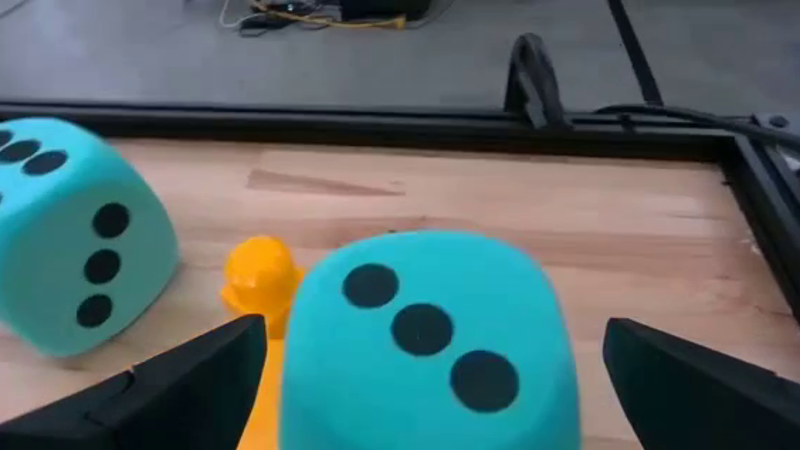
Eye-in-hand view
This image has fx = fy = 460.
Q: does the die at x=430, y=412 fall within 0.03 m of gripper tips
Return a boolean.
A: True
